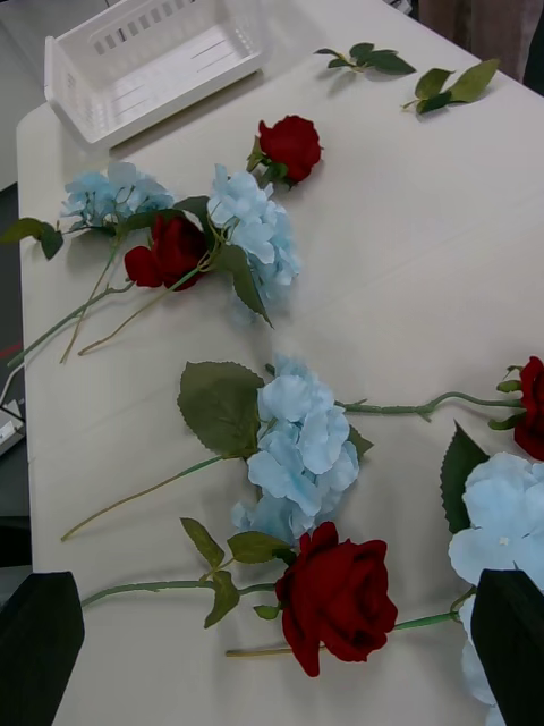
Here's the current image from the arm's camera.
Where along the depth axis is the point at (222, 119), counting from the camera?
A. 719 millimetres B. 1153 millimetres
A

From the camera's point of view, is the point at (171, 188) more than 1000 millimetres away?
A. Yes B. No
B

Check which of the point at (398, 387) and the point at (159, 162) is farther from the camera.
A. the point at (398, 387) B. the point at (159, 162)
B

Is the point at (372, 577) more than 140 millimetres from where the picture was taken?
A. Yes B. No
A

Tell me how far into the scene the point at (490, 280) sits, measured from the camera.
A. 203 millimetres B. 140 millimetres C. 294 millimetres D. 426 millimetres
D

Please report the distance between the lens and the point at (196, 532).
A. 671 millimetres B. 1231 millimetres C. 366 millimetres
C

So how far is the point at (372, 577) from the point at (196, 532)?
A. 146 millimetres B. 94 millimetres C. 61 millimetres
A

